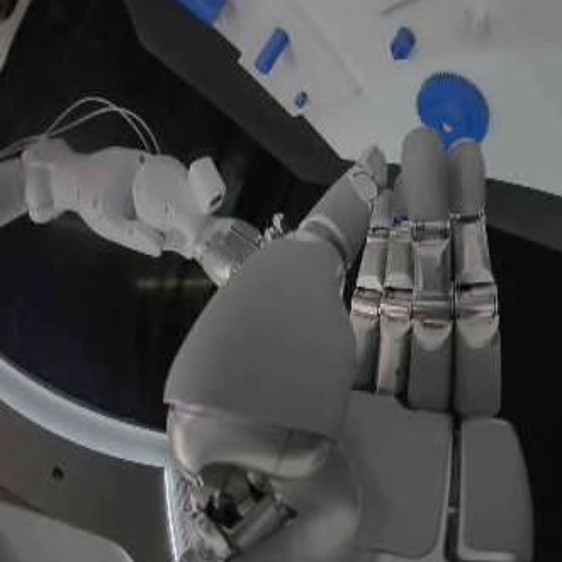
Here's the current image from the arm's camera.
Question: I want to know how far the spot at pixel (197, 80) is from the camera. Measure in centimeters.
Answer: 42.6

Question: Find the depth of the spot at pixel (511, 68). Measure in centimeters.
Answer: 6.4

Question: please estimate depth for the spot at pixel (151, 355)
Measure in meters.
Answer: 1.475

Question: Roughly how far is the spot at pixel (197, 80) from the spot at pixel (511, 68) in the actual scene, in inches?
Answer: 21.4

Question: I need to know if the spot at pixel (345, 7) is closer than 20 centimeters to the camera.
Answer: Yes.

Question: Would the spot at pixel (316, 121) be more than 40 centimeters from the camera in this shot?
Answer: No.

